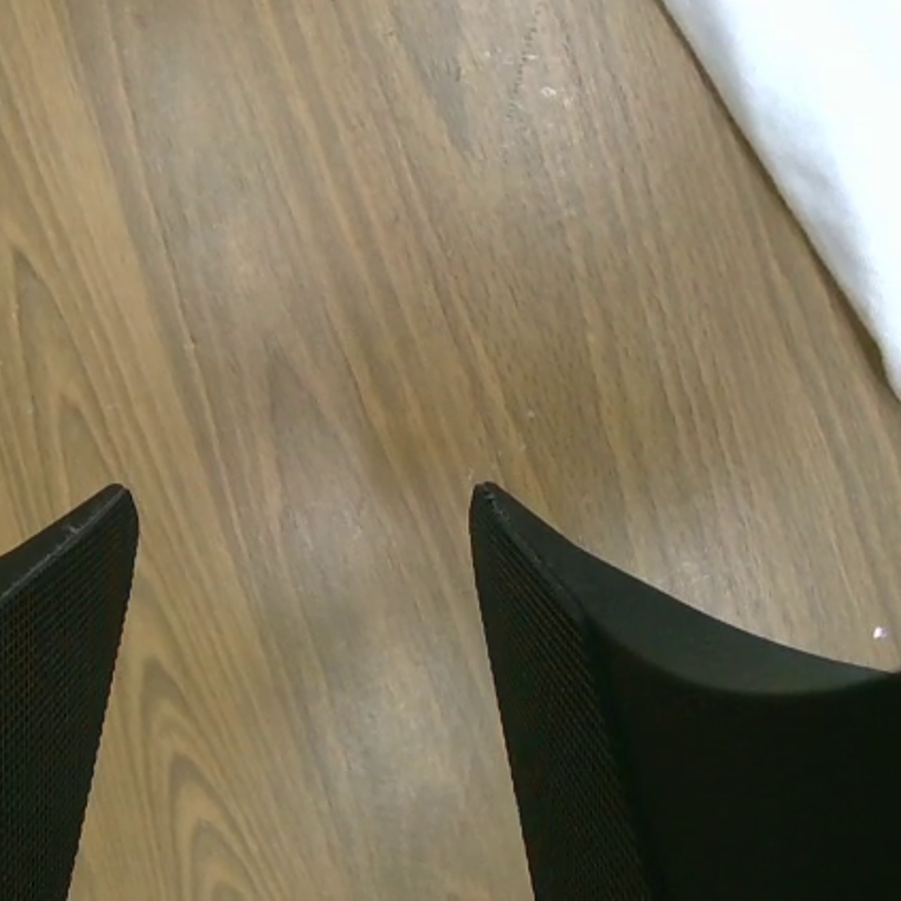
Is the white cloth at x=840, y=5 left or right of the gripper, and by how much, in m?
right 0.115 meters

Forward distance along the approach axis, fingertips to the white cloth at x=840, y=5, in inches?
roughly 3.7 inches

